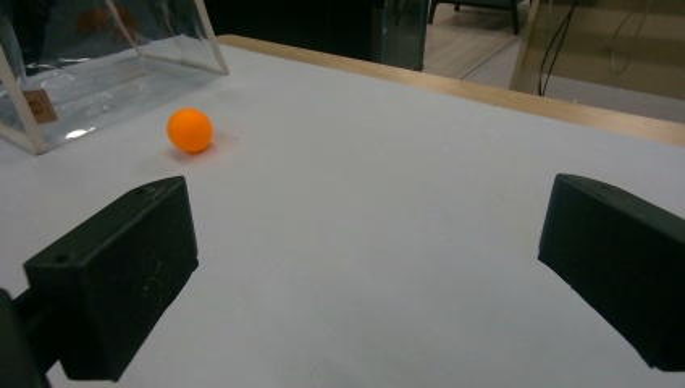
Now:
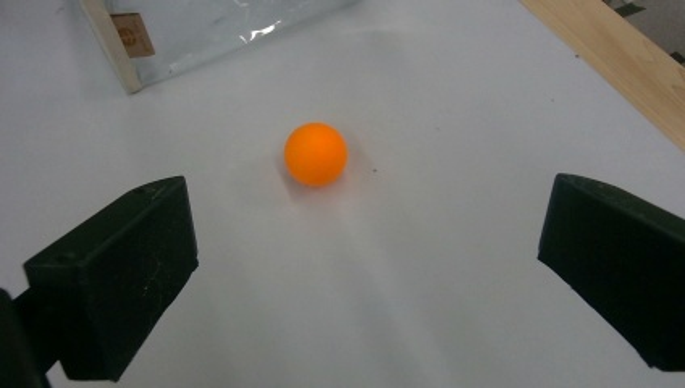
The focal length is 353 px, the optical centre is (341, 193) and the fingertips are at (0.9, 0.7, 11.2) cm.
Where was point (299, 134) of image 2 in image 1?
[174, 115]
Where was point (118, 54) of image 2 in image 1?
[28, 120]
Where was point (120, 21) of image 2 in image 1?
[30, 96]
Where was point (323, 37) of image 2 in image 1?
[186, 100]
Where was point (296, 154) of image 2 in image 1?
[174, 125]
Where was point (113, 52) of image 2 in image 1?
[24, 119]
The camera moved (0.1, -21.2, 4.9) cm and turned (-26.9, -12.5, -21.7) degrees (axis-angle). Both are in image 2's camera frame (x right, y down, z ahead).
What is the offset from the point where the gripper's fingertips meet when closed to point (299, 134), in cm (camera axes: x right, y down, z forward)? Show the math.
Same point in image 1: (174, 115)
Lens distortion: small
Without the rotation = (174, 115) rotated by (26.9, 12.5, 21.7) degrees = (310, -139)
Disparity in y = -139 - 134 = -273 px
Pixels from centre = -139 - 193 = -332 px
Depth = (focal length · move down - pixels from centre · move ahead) / disparity = (353 · (-21.2) - (-332) · 4.9) / (-273) = (-7483.6 - (-1626.8)) / (-273) = -5856.8 / (-273) = 21.5 cm
Right of the camera = (x - centre x) · depth / focal length = (299 - 341) · 21.5 / 353 = -2.6 cm
Down from the camera = (y - centre y) · depth / focal length = (134 - 193) · 21.5 / 353 = -3.6 cm
Offset = (right, down, depth) - fingertips = (-2.6, -3.6, 21.5) - (0.9, 0.7, 11.2) = (-3.5, -4.3, 10.3) cm
If I closed now, would that point be between the fingertips? no
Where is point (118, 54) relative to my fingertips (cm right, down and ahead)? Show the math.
Same point in image 1: (28, 120)
Lens distortion: small
Without the rotation = (28, 120) rotated by (26.9, 12.5, 21.7) degrees = (159, -180)
Disparity in y = -180 - 54 = -234 px
Pixels from centre = -180 - 193 = -373 px
Depth = (focal length · move down - pixels from centre · move ahead) / disparity = (353 · (-21.2) - (-373) · 4.9) / (-234) = (-7483.6 - (-1827.7)) / (-234) = -5655.9 / (-234) = 24.2 cm
Right of the camera ≈ -15.5 cm
Down from the camera ≈ -9.7 cm
Offset = (right, down, depth) - fingertips = (-15.5, -9.7, 24.2) - (0.9, 0.7, 11.2) = (-16.4, -10.4, 13.0) cm
If I closed now, would that point be between the fingertips? no
